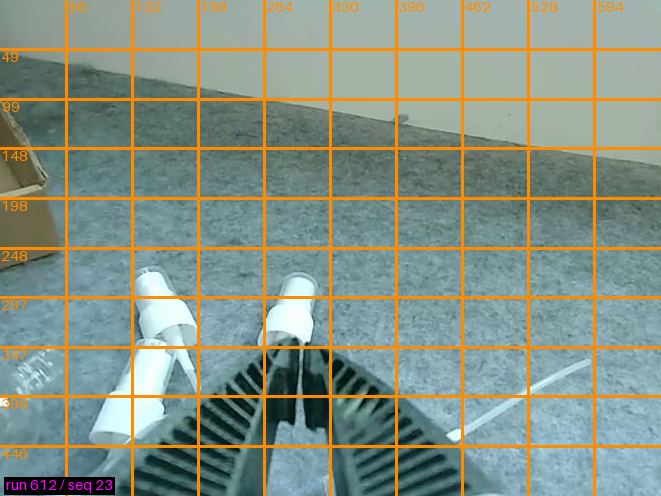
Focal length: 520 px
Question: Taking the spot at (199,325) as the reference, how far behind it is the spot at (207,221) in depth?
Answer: About 6.0 centimeters.

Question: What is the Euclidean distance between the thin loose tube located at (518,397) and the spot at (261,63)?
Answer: About 31.6 centimeters.

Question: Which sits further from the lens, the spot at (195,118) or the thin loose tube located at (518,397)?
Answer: The spot at (195,118).

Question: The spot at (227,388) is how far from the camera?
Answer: About 10.9 centimeters.

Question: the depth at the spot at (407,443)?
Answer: About 9.2 centimeters.

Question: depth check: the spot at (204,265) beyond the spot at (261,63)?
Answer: No.

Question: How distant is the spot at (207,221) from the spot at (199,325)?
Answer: About 8.1 centimeters.

